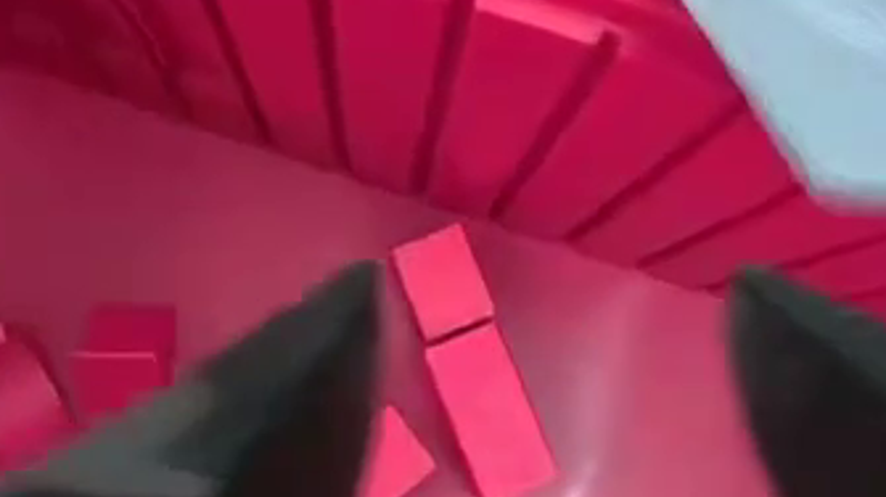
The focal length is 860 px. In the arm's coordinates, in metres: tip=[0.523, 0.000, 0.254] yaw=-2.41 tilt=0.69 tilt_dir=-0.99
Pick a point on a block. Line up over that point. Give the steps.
Block: at (474, 371)
Where the gripper would land: (433, 398)
Gap right in the image ≈ 0.014 m
Gap up in the image ≈ 0.010 m
Image right, in the arm's axes = (cos(yaw), sin(yaw)) = (cos(-2.41), sin(-2.41)) = (-0.744, -0.668)
Image up, in the arm's axes = (-sin(yaw), cos(yaw)) = (0.668, -0.744)
Move = gap right × image right + gap up × image up = 0.014 × (-0.744, -0.668) + 0.010 × (0.668, -0.744) = (-0.004, -0.017) m
New position = tip + move = (0.523, 0.000) + (-0.004, -0.017) = (0.519, -0.017) m
Distance to move = √((-0.004)² + (-0.017)²) = 0.017 m
Lined up before the move (within 0.02 m)? 0.017 < 0.02, so yes
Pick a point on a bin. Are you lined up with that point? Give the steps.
Bin: at (85, 40)
Where the gripper would land: (433, 398)
Gap right in the image ≈ -0.123 m
Gap up in the image ≈ 0.110 m
Image right, in the arm's axes = (cos(yaw), sin(yaw)) = (cos(-2.41), sin(-2.41)) = (-0.744, -0.668)
Image up, in the arm's axes = (-sin(yaw), cos(yaw)) = (0.668, -0.744)
Move = gap right × image right + gap up × image up = -0.123 × (-0.744, -0.668) + 0.110 × (0.668, -0.744) = (0.165, 0.000) m
New position = tip + move = (0.523, 0.000) + (0.165, 0.000) = (0.688, 0.000) m
Distance to move = √(0.165² + 0.000²) = 0.165 m
Lined up (within 0.02 m)? 0.165 ≥ 0.02, so no
